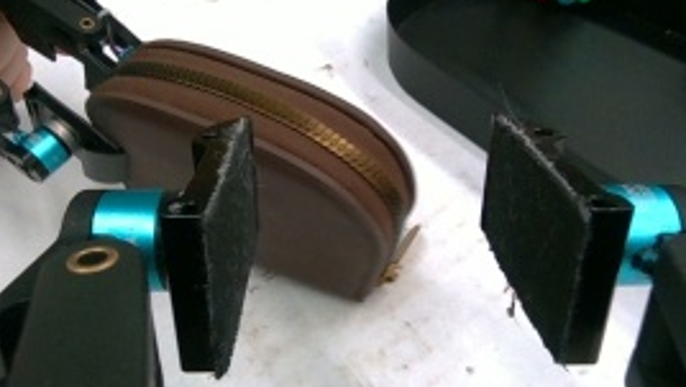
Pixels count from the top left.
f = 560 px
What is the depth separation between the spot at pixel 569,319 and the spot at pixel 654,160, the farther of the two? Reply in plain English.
The front-to-back separation from the spot at pixel 569,319 back to the spot at pixel 654,160 is 172 millimeters.
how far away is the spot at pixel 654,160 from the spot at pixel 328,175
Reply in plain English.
Measured point to point, the spot at pixel 328,175 and the spot at pixel 654,160 are 176 millimeters apart.
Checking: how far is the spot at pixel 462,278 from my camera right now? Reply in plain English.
In this image, the depth of the spot at pixel 462,278 is roughly 217 millimeters.
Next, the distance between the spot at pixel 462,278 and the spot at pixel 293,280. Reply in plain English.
Measured in 3D, the distance from the spot at pixel 462,278 to the spot at pixel 293,280 is 66 millimeters.
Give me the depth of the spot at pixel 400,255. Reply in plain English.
Measured from the camera, the spot at pixel 400,255 is 225 millimeters away.
